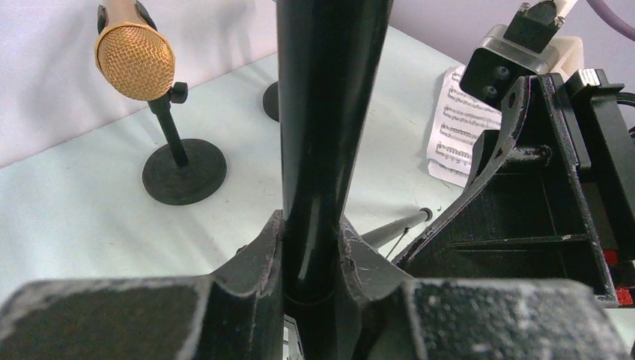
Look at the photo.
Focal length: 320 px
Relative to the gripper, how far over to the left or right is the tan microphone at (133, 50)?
Left 0.118 m.
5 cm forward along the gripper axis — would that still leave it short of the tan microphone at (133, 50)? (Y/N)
Y.
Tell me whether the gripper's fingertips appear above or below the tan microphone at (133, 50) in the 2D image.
Below.
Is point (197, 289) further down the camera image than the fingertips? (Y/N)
Y.
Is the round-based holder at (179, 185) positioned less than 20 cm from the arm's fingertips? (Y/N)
N.
